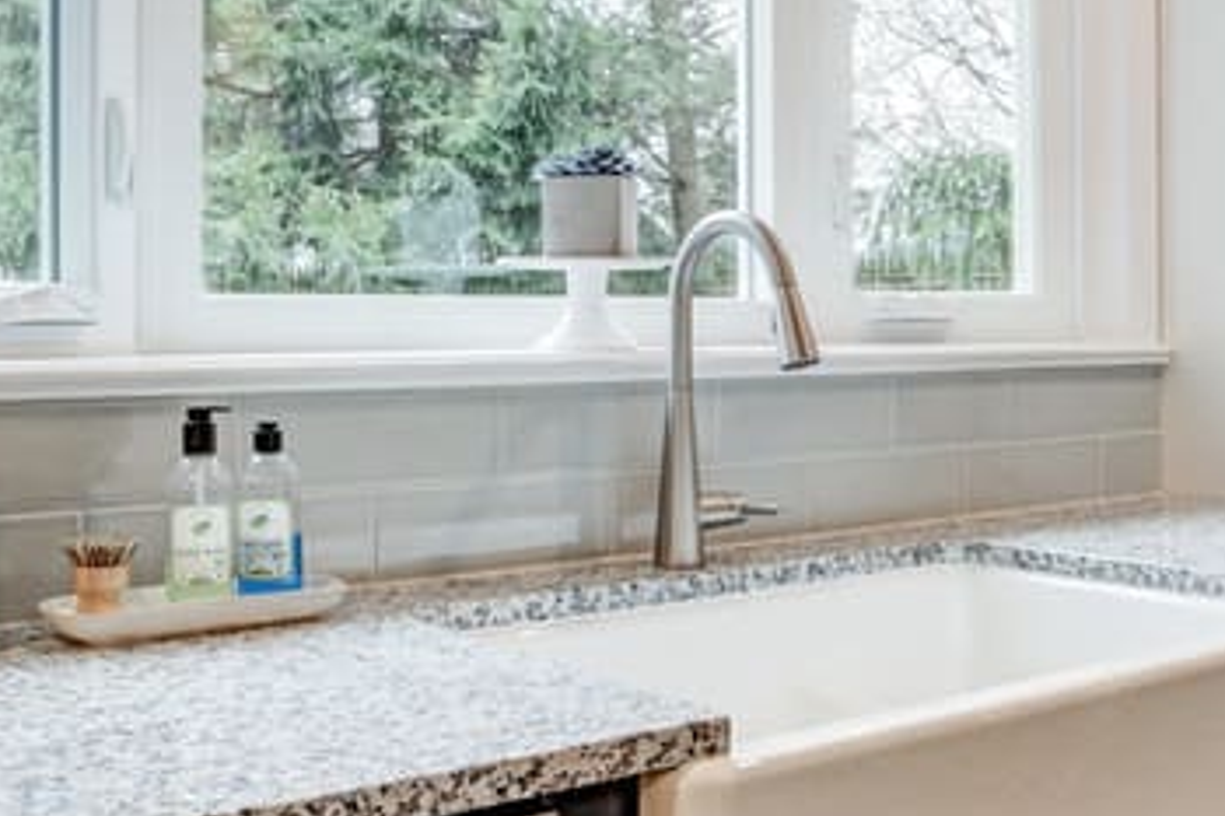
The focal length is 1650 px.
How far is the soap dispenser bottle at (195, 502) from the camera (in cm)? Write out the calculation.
Edge pixels: (200, 404), (199, 598)
Actual size ≈ 17.9 cm
Apparent size = √((200 − 199)² + (598 − 404)²) = 194 px
Distance from the camera = focal length × actual size / apparent size = 1650 × 17.9 / 194 = 152.2 cm
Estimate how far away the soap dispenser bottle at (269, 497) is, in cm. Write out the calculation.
Edge pixels: (270, 418), (269, 595)
Actual size ≈ 16.7 cm
Apparent size = √((270 − 269)² + (595 − 418)²) = 177 px
Distance from the camera = focal length × actual size / apparent size = 1650 × 16.7 / 177 = 155.7 cm
